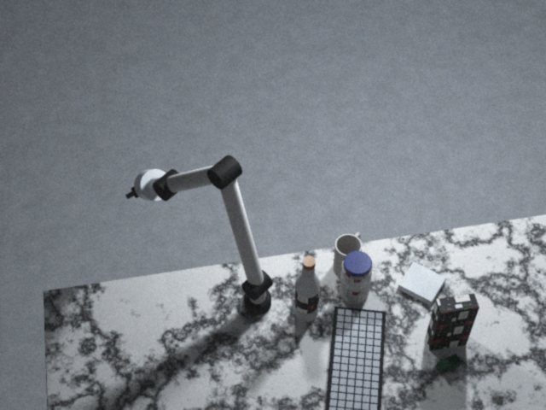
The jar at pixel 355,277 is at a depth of 2.21 meters.
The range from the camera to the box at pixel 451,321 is 2.12 meters.
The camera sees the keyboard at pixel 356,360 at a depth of 2.20 meters.
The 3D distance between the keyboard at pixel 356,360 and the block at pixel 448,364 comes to 0.22 meters.
